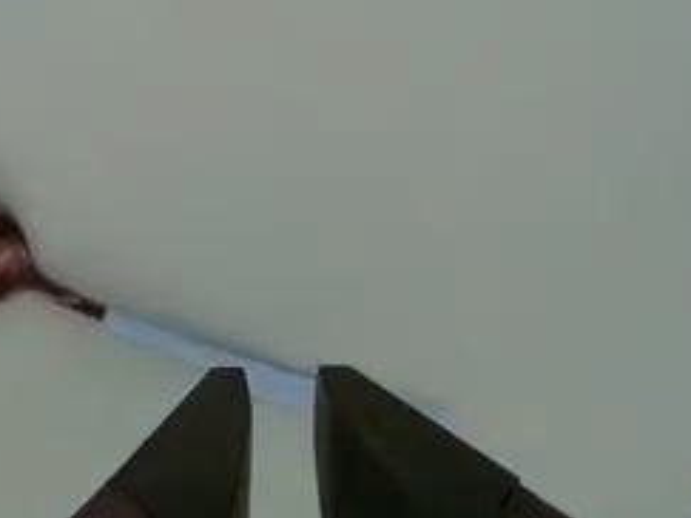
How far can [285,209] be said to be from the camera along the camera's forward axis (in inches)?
10.24

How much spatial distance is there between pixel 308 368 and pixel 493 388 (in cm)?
5.5

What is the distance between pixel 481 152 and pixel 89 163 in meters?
0.112

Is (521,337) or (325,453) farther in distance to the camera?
(521,337)

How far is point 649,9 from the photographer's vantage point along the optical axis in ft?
0.929

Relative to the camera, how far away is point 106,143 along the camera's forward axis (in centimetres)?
24.6

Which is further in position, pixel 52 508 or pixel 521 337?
pixel 521 337

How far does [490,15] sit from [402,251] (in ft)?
0.236

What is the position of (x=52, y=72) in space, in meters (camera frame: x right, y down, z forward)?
(-0.080, -0.051, 0.242)

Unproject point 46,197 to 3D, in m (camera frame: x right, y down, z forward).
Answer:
(-0.082, -0.017, 0.243)

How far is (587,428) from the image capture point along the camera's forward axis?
286 millimetres

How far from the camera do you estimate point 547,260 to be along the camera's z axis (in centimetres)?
28.0

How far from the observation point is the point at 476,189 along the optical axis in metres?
0.274

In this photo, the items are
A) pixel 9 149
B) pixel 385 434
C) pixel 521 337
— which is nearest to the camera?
pixel 385 434

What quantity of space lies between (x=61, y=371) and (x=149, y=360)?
25 mm

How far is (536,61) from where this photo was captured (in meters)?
0.276

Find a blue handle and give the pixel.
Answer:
(206, 354)

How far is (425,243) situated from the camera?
0.271 metres
